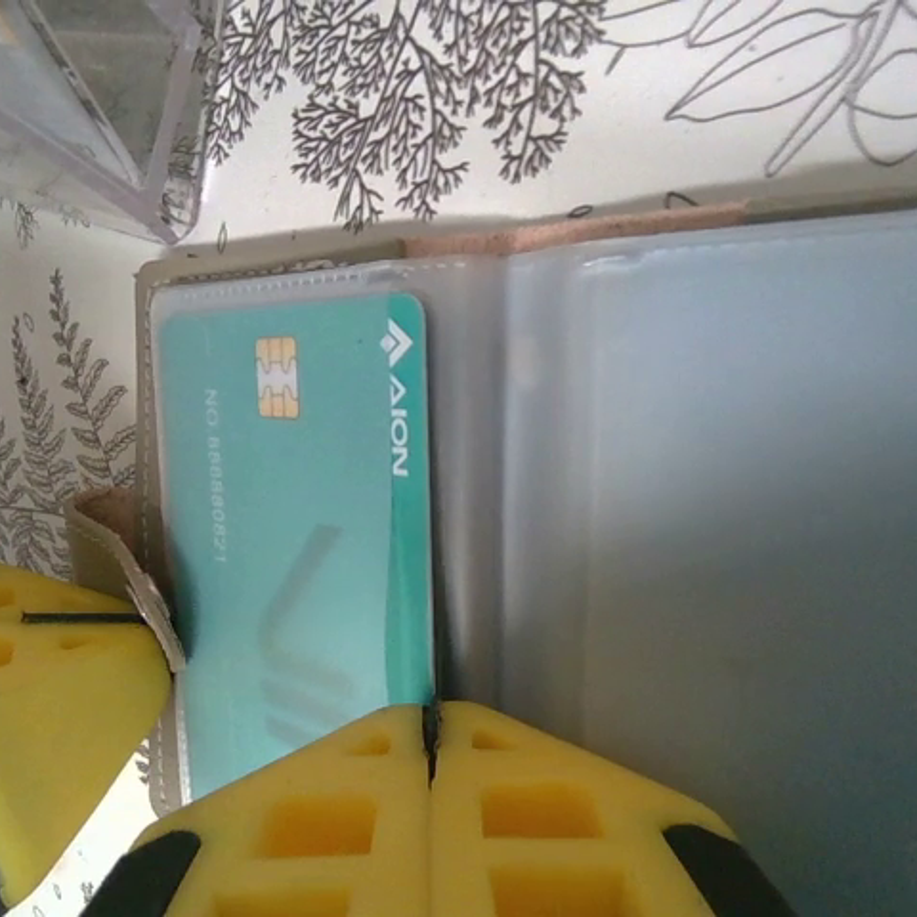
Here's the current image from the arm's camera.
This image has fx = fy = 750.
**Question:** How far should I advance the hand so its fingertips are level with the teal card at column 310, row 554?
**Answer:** 1.9 cm

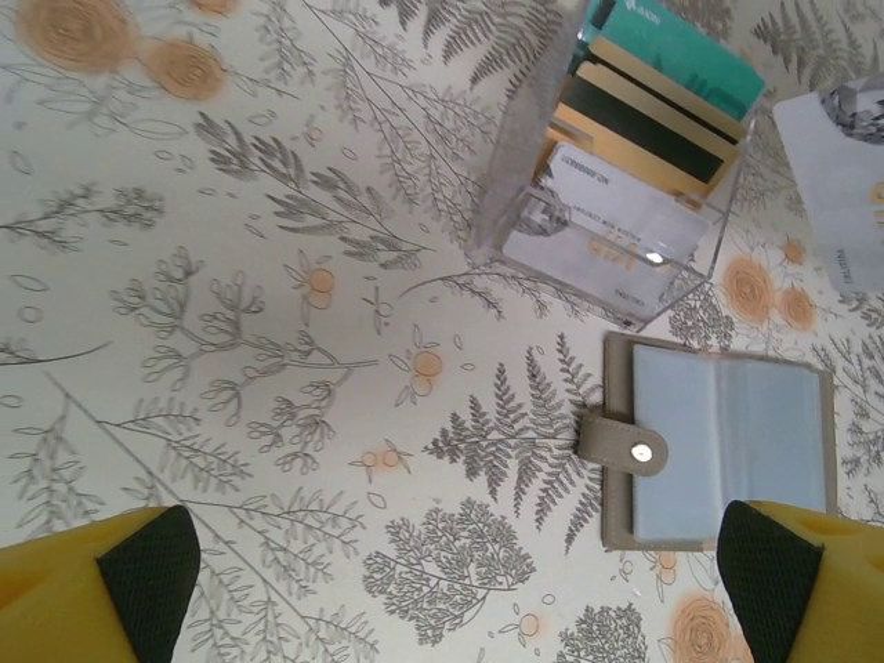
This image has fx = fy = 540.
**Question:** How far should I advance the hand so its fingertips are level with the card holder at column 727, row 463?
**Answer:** 15.1 cm

